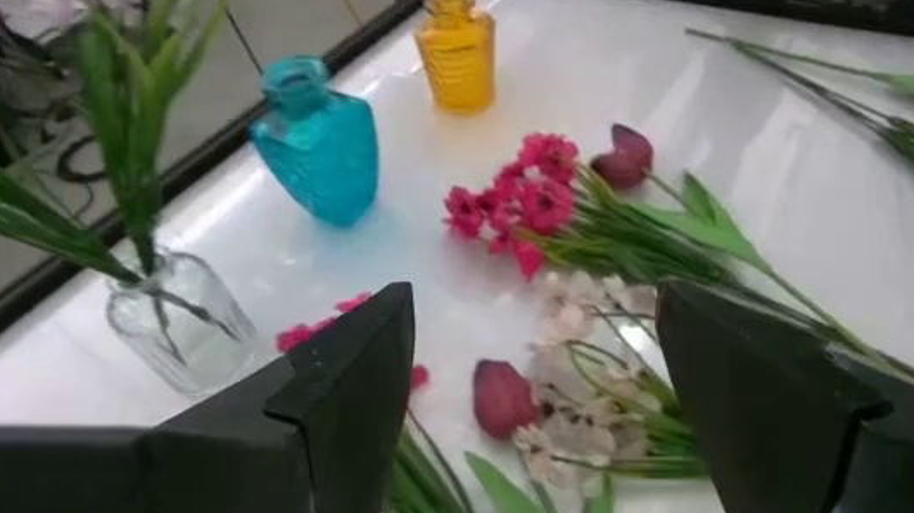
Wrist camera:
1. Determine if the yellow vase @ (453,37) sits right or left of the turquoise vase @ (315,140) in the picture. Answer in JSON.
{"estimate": "right"}
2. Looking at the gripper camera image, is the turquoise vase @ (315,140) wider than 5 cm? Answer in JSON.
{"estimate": true}
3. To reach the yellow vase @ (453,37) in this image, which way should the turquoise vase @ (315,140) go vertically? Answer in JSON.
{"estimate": "up"}
